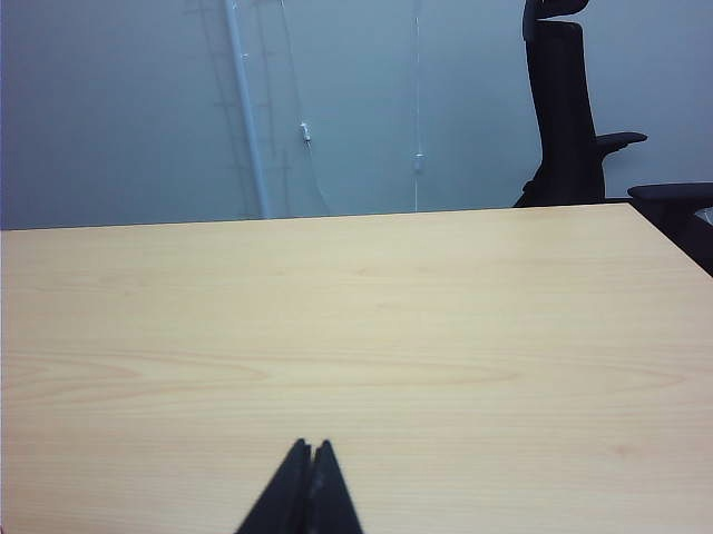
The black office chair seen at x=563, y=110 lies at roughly 44 inches from the camera.
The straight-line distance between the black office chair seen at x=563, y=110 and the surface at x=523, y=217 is 23 inches.
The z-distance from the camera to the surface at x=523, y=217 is 26 inches.
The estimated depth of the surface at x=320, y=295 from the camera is 20 inches.
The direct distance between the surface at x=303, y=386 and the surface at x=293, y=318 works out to 4 inches.
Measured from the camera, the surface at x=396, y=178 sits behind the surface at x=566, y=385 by 60 inches.
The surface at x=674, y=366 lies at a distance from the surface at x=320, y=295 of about 12 inches.
